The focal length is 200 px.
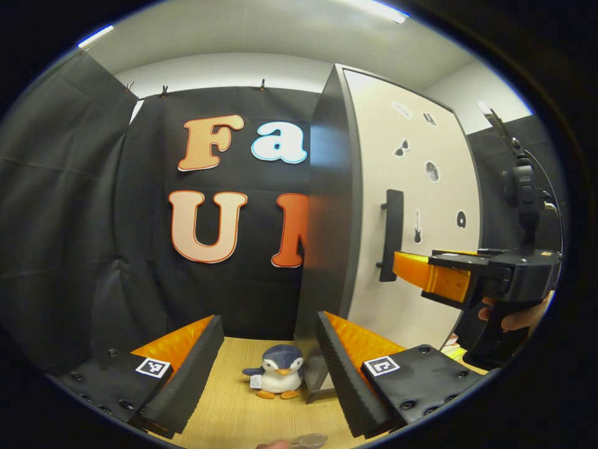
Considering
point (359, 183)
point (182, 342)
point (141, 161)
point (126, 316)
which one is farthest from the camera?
point (141, 161)

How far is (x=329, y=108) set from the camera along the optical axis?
402 millimetres

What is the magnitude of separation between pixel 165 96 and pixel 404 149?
47.52 inches

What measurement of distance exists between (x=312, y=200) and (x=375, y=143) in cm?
32.3

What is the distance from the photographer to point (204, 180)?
733 mm

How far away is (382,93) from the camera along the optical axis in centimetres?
31.3

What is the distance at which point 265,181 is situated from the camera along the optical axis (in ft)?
2.554

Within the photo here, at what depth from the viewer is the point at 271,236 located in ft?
2.478

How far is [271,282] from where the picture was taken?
0.747 m

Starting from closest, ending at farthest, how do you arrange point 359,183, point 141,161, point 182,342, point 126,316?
1. point 182,342
2. point 359,183
3. point 126,316
4. point 141,161

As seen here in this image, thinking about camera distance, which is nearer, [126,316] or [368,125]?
[368,125]

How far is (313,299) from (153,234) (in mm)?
718

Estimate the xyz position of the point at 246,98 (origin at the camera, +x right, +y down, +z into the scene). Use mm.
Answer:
(-236, -739, 810)

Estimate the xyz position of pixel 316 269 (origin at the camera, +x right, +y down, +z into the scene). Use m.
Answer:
(0.046, 0.127, 0.493)

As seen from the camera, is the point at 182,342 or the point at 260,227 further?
the point at 260,227

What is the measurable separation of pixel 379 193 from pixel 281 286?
0.597 m

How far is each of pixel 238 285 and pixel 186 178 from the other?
0.552m

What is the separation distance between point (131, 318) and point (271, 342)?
2.181 feet

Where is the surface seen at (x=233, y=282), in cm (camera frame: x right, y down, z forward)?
(-25.2, 26.4, 72.5)

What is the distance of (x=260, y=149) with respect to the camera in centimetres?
79.0

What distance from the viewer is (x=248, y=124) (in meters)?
0.798

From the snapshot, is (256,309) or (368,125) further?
(256,309)

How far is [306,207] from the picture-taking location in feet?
2.523
